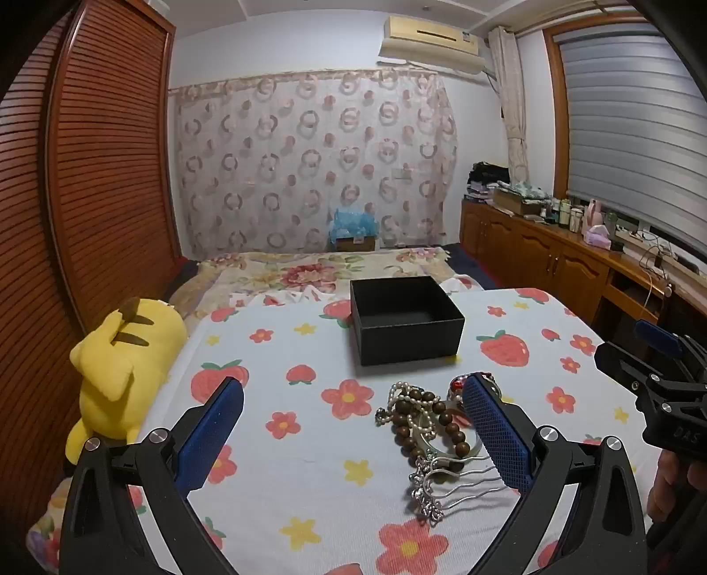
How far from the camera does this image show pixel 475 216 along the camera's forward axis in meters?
2.034

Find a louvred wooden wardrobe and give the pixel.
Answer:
[102, 177]

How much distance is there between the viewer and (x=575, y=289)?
1.090m

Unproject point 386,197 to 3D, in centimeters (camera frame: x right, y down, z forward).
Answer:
(27.3, -84.1, 209.3)

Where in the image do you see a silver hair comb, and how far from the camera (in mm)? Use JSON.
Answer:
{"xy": [460, 484], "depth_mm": 179}

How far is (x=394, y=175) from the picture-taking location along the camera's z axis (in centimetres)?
201.3

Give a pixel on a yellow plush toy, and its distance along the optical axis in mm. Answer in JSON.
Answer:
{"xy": [126, 367], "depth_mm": 391}

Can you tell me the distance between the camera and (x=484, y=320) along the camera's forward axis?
0.400 m

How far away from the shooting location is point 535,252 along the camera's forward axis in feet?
4.551

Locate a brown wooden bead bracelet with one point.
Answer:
[442,420]

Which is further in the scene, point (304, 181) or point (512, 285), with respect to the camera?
point (304, 181)

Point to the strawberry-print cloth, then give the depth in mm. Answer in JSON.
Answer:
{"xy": [309, 398], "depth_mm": 280}

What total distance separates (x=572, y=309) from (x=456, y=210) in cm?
140.2

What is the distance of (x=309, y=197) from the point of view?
79.35 inches

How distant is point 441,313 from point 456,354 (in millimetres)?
65

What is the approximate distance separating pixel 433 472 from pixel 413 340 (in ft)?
0.513

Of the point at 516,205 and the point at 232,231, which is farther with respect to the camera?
the point at 232,231

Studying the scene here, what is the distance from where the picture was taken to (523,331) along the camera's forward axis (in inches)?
14.49

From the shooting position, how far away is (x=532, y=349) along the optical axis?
33.0cm

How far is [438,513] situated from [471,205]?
2.328 metres

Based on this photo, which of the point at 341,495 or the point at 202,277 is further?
the point at 202,277

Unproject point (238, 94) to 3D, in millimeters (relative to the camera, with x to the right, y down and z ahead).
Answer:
(-887, -1596, 1513)
